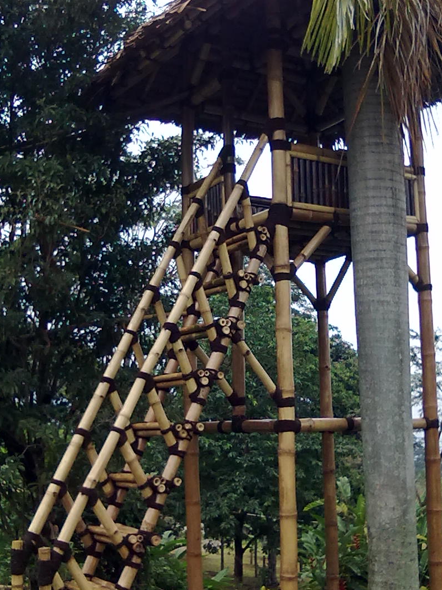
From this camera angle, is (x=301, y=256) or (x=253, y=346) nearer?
(x=301, y=256)

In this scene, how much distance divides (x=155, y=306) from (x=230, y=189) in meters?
1.17

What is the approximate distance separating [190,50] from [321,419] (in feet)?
10.2

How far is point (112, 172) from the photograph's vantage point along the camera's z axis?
8289 millimetres

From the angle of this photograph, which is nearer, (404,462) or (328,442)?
(404,462)

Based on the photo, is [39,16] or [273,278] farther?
[39,16]

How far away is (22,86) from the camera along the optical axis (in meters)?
8.06

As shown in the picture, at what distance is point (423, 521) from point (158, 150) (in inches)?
202

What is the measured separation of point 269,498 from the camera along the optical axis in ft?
44.3

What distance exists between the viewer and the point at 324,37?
18.9ft

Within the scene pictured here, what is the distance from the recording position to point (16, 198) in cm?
747

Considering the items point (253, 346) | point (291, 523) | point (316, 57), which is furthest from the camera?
point (253, 346)

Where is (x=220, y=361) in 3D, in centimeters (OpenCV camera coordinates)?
(0, 49, 620)

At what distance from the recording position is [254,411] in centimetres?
1467

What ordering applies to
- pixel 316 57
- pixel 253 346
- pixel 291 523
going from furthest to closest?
pixel 253 346
pixel 316 57
pixel 291 523

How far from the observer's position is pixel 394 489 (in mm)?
5950

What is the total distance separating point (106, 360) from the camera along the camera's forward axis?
8047 mm

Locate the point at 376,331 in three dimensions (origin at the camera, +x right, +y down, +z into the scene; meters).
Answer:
(1.14, 0.27, 6.13)

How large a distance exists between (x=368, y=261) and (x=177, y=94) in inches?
99.5

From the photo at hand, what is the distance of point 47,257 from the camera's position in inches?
292

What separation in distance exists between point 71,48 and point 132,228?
1.80m

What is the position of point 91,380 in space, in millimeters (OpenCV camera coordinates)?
(-1199, 796, 7817)

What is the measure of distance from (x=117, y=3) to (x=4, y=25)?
45.0 inches
